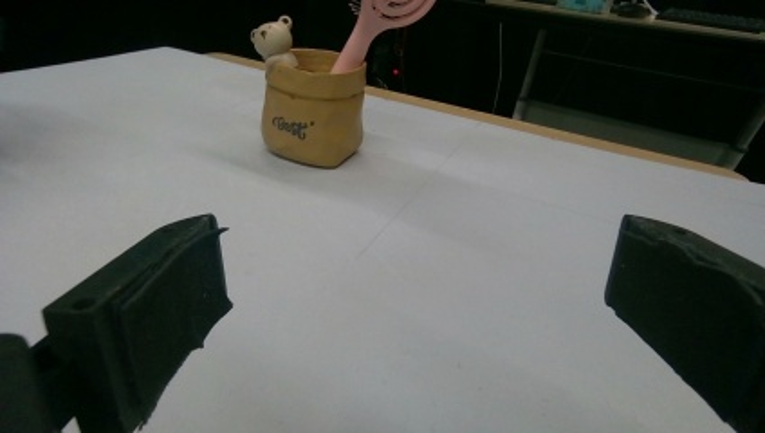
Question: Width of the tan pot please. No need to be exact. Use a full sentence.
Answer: Width-wise, the tan pot comes in at 0.08 metres.

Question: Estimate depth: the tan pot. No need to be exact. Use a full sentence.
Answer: The z-distance from the camera to the tan pot is 0.30 metres.

